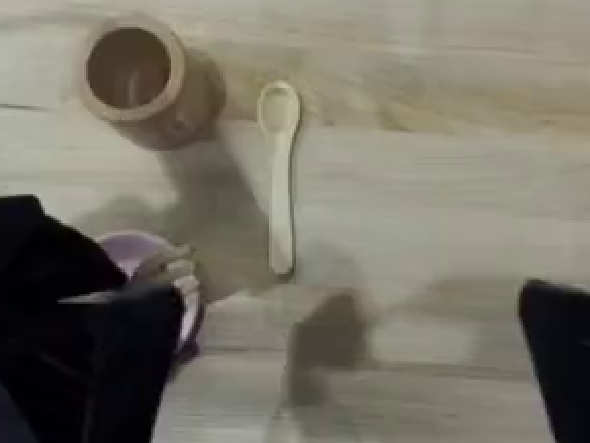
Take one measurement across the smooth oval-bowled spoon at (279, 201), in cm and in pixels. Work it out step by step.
Actual span ≈ 11.2 cm
Edge pixels: (279, 82), (279, 274)
Span in the image = 274 − 82 = 192 px
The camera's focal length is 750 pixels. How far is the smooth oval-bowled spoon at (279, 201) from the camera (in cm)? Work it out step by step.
Distance from the camera = focal length × actual span / span in the image = 750 × 11.2 / 192 = 43.8 cm
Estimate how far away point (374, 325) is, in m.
0.42
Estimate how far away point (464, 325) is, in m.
0.41
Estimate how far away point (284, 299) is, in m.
0.42
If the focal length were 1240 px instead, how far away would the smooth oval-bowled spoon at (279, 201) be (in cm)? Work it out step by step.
Distance from the camera = focal length × actual span / span in the image = 1240 × 11.2 / 192 = 72.3 cm
